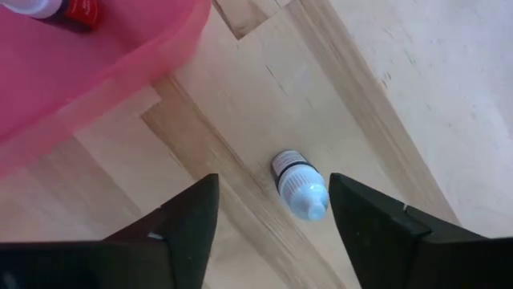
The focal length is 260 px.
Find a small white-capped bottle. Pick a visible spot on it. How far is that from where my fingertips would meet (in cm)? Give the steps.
Where the fingertips would meet: pixel (281, 189), depth ≈ 10.9 cm
Small white-capped bottle: pixel (300, 181), depth ≈ 9.3 cm
Ahead = object depth - fingertip depth = 9.3 - 10.9 = -1.6 cm
Right of the fingertips ≈ 0.5 cm
Down from the fingertips ≈ -0.6 cm
Distance = sqrt(ahead^2 + right^2 + down^2) = sqrt((-1.6)^2 + 0.5^2 + (-0.6)^2) = 1.8 cm
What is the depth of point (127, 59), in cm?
11.6
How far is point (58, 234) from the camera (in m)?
0.130
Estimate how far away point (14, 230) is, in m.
0.128
